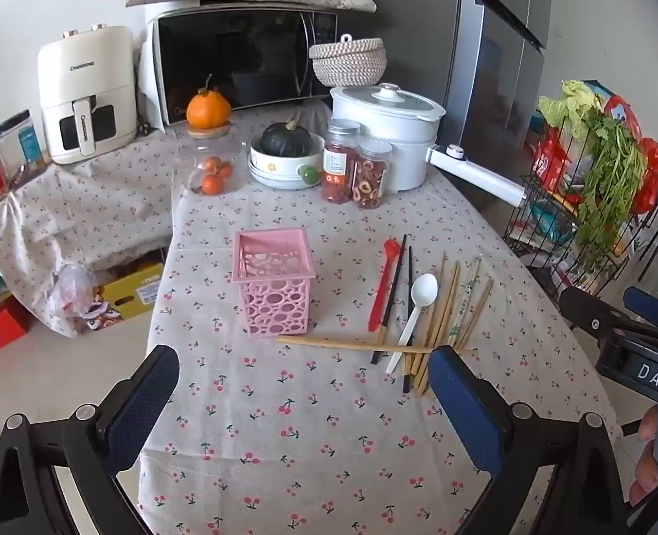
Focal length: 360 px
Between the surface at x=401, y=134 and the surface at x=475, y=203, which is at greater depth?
surface at x=475, y=203
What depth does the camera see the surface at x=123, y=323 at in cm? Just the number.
64.6
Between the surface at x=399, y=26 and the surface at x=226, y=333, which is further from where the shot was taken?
surface at x=399, y=26
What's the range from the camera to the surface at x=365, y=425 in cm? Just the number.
26.8
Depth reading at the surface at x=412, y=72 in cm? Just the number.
68.3
